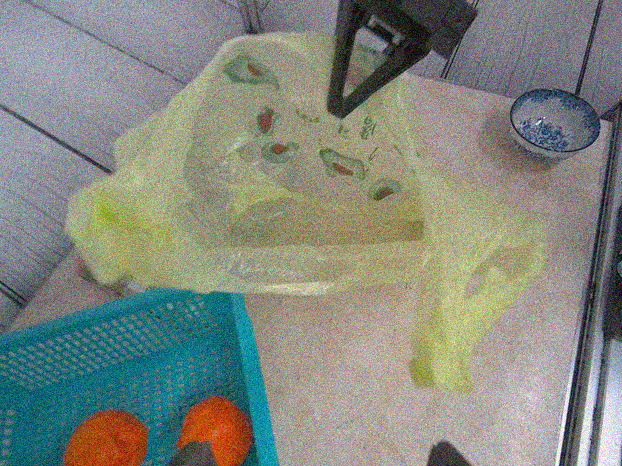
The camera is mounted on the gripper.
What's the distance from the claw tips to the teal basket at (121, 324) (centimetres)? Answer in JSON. {"estimate_cm": 35.7}
